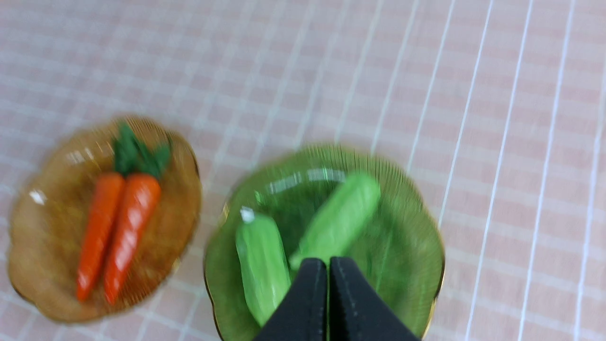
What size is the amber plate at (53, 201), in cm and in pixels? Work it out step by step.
Actual span ≈ 24.5 cm
Edges: (33, 304), (179, 134)
Apparent span = √((179 − 33)² + (304 − 134)²) = 224 px
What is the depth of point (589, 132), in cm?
44.3
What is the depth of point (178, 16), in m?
0.618
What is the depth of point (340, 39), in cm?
53.9
